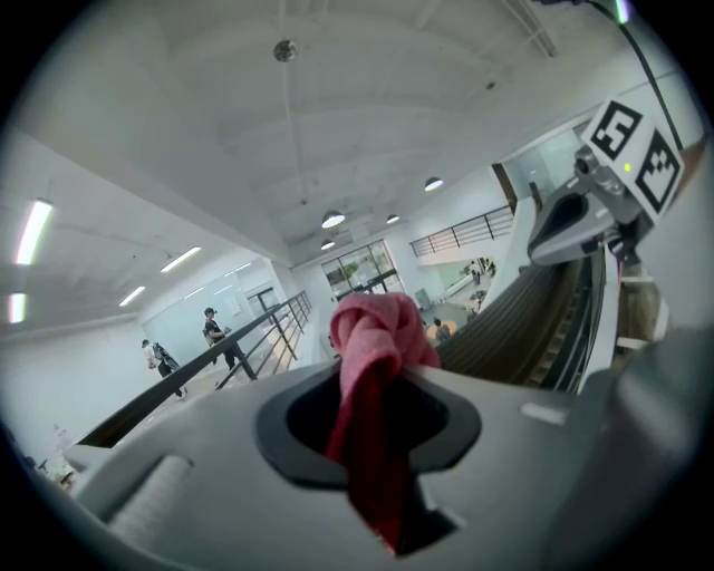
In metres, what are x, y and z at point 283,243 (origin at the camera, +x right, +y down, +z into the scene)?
(-2.902, -1.276, 6.149)

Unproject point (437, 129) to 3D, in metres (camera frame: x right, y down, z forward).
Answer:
(2.067, -3.832, 3.300)

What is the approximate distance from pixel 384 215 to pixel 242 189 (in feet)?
20.064

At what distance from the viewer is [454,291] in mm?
8372

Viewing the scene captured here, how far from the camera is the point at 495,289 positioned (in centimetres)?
204.0

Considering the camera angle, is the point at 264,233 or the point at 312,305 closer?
the point at 264,233

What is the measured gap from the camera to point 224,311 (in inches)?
148.06

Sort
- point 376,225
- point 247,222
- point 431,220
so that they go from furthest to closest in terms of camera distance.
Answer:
1. point 376,225
2. point 431,220
3. point 247,222

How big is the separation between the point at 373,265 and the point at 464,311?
15.675 ft

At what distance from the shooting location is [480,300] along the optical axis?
5530 mm

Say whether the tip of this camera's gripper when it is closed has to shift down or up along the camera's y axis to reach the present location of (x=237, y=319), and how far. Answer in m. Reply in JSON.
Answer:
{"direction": "down", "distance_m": 1.100}

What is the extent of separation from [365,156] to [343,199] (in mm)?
1857

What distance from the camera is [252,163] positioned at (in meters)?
2.468

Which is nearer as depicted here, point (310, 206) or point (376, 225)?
point (310, 206)

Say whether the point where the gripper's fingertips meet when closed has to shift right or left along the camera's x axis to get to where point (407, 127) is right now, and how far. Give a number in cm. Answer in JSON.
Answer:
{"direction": "right", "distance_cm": 114.5}

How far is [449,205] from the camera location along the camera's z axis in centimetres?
549.5

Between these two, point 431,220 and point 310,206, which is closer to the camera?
point 310,206

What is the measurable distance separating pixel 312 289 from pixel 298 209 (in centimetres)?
364.2

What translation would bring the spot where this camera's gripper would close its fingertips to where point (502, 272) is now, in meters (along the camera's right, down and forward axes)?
(2.195, -0.110, 1.999)

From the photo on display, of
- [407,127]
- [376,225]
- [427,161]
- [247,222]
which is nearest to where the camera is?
[247,222]

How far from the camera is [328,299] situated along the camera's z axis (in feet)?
24.611

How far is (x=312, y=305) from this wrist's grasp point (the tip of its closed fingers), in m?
7.545

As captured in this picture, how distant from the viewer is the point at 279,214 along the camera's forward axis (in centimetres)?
465.6

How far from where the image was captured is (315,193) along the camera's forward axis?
4.493 m

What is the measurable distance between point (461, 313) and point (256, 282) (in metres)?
8.627

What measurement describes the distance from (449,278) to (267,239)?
8.971 meters

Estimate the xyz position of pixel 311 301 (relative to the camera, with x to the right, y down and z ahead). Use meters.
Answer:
(-2.082, 1.126, 7.263)
